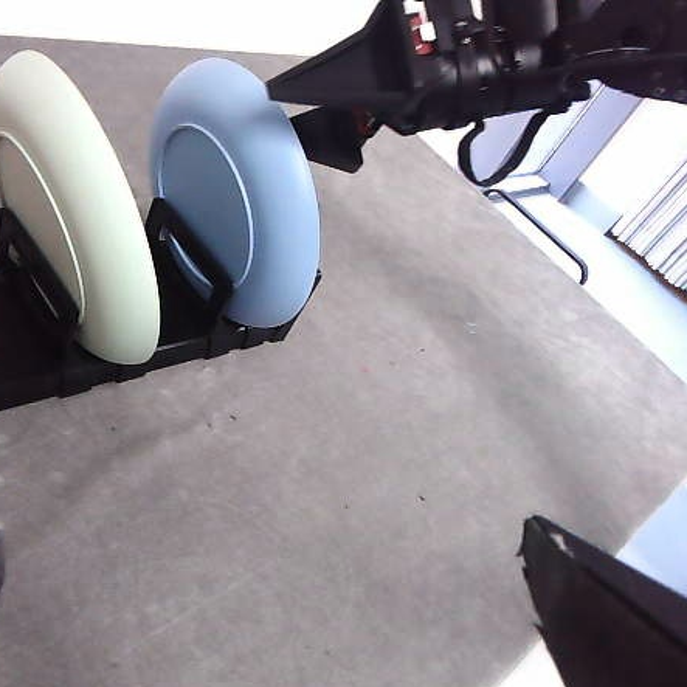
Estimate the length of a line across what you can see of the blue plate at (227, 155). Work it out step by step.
True size ≈ 17.4 cm
Opposite edges: (176, 78), (306, 301)
Apparent size = √((306 - 176)² + (301 - 78)²) = 258 px
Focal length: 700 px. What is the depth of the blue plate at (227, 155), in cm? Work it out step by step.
Distance = focal length · true size / apparent size = 700 · 17.4 / 258 = 47.2 cm
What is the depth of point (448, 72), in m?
0.38
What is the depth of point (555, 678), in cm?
50.4
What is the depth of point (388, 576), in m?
0.50
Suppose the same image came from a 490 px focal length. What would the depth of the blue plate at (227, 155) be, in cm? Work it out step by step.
Distance = focal length · true size / apparent size = 490 · 17.4 / 258 = 33.0 cm
